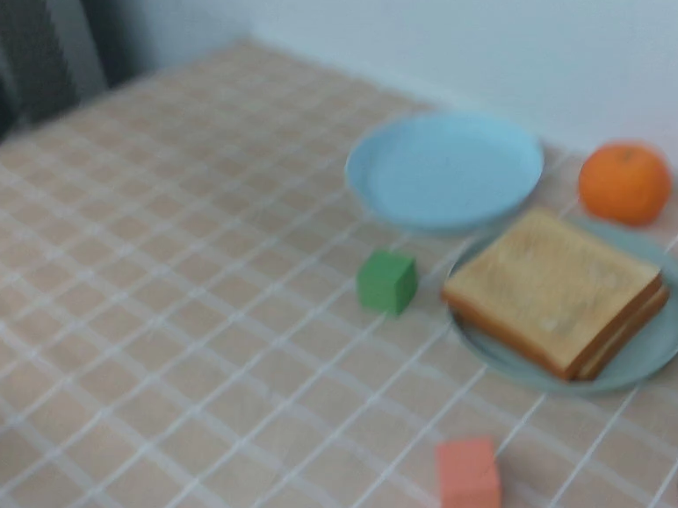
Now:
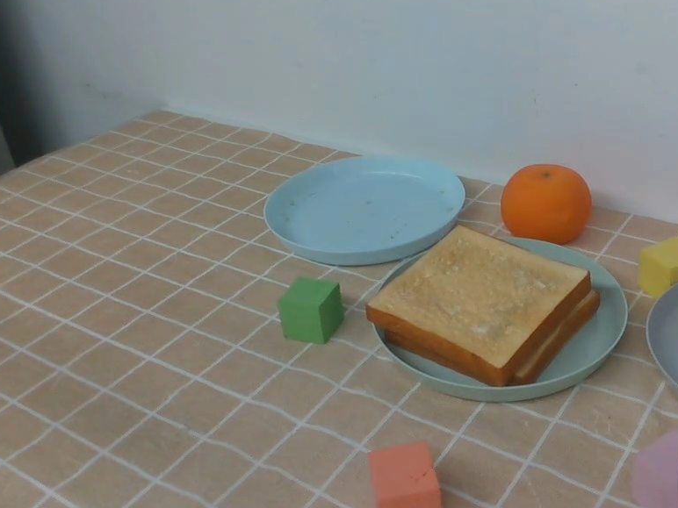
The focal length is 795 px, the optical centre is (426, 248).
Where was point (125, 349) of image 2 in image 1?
[215, 303]
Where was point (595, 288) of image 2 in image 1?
[666, 283]
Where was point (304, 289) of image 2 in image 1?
[382, 263]
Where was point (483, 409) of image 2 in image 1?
[545, 400]
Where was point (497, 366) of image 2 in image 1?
[562, 365]
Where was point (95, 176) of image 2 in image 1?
[185, 110]
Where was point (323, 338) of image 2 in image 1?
[397, 310]
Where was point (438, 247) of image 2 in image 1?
[513, 231]
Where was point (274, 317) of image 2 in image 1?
[351, 281]
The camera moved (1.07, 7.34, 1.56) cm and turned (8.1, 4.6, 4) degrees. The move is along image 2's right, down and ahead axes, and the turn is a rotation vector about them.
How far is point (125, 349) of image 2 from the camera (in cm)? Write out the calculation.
Same point in image 1: (215, 303)
Lens distortion: small
Corrected for the turn = (215, 303) rotated by (-8.1, -4.6, -4) degrees = (148, 438)
Disparity in y = 438 − 349 = 89 px
Pixels from centre = 438 − 248 = 190 px
Depth = (focal length × move down − pixels from centre × move ahead) / disparity = (795 × 7.34 − 190 × 1.56) / 89 = (5835.3 − 296.4) / 89 = 5538.9 / 89 = 62.2 cm
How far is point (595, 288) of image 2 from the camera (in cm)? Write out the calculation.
Same point in image 1: (666, 283)
Lens distortion: small
Corrected for the turn = (666, 283) rotated by (-8.1, -4.6, -4) degrees = (607, 380)
Disparity in y = 380 − 288 = 92 px
Pixels from centre = 380 − 248 = 132 px
Depth = (focal length × move down − pixels from centre × move ahead) / disparity = (795 × 7.34 − 132 × 1.56) / 92 = (5835.3 − 205.92) / 92 = 5629.38 / 92 = 61.2 cm
